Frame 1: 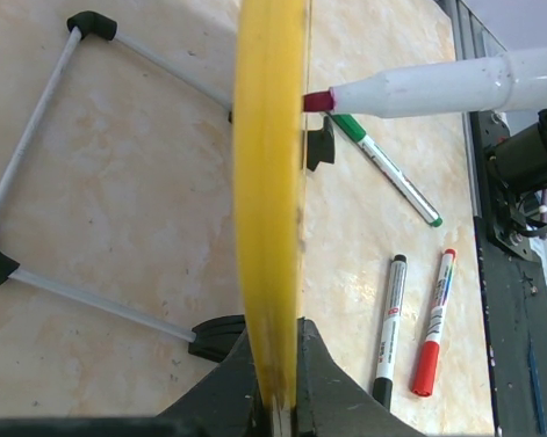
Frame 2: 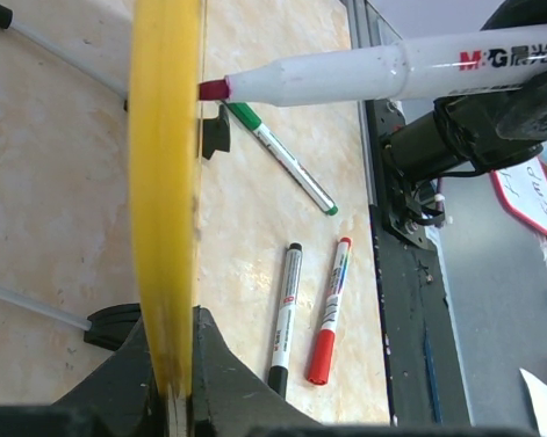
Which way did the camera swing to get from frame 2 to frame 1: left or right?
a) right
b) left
b)
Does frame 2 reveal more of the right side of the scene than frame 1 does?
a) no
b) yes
b)
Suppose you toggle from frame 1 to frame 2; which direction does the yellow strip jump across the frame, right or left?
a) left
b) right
a)
